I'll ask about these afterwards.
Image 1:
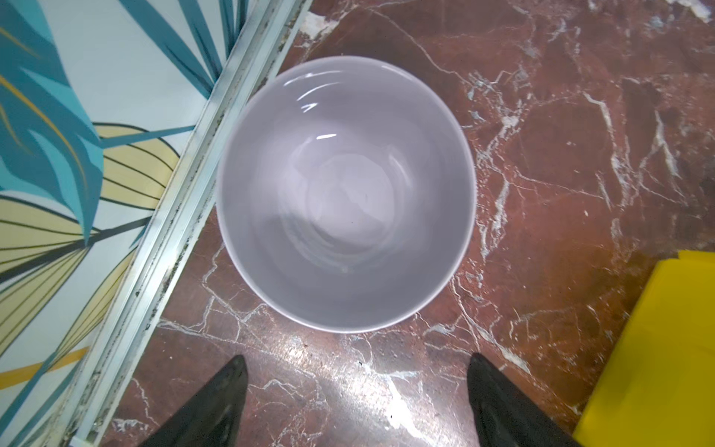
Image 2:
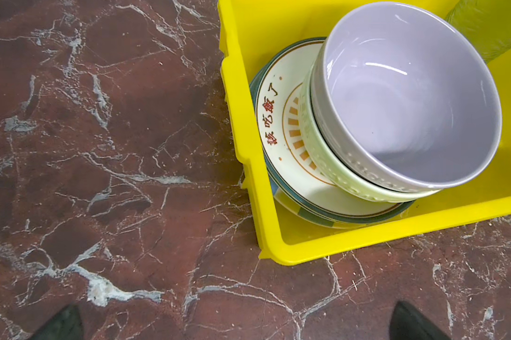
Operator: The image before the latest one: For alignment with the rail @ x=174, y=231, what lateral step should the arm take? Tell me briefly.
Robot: Around 16.9 centimeters to the left.
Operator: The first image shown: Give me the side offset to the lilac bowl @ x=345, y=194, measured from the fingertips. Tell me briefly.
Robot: Just about 0.8 centimeters to the left.
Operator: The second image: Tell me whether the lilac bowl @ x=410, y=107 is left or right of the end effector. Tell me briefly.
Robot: The lilac bowl @ x=410, y=107? right.
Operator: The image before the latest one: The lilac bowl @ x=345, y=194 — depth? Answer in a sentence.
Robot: The lilac bowl @ x=345, y=194 sits about 21.5 centimeters away.
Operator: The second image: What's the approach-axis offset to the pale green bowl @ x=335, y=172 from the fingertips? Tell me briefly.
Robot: Estimated 16.1 centimeters.
